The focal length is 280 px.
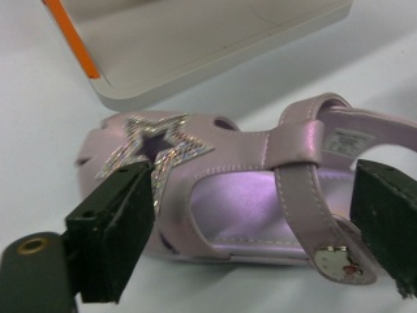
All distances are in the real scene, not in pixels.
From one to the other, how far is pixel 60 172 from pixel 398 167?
20.9 centimetres

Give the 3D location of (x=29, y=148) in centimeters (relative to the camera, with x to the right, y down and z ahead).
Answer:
(-11.3, -0.5, 18.8)

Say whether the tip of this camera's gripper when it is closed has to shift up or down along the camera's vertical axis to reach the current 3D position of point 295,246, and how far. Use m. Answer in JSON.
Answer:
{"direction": "down", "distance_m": 0.037}

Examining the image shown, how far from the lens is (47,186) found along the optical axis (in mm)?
173

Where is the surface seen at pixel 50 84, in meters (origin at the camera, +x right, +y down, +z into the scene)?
(-0.116, -0.053, 0.217)

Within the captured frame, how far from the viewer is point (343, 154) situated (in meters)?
0.131

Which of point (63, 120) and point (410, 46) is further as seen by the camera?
point (410, 46)

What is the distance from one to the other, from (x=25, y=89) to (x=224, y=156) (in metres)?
0.178

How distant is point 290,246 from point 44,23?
0.888 ft

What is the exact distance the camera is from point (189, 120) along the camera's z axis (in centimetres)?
13.0

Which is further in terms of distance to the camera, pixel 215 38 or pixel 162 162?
pixel 215 38

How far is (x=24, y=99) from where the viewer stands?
0.686 ft

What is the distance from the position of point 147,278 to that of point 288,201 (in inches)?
3.40

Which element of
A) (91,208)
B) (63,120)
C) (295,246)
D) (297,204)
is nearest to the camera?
(91,208)

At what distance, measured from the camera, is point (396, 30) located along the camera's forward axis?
242 mm

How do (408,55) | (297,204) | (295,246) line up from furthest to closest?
(408,55) → (295,246) → (297,204)

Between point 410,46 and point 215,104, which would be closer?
point 215,104

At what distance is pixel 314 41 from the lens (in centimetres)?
23.6

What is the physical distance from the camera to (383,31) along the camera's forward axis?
24.1cm

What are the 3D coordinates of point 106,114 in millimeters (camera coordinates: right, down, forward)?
(-70, -29, 200)

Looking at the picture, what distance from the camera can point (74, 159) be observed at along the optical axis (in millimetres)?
182

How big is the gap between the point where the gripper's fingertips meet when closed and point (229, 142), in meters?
0.017

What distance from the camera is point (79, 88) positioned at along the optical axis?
214 millimetres

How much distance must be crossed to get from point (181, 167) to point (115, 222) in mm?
45

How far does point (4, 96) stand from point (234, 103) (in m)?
0.163

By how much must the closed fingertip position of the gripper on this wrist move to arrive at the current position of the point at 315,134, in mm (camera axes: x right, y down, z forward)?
(16, -14, -25)

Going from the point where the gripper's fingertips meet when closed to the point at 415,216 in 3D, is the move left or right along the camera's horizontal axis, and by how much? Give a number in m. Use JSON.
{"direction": "right", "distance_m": 0.033}
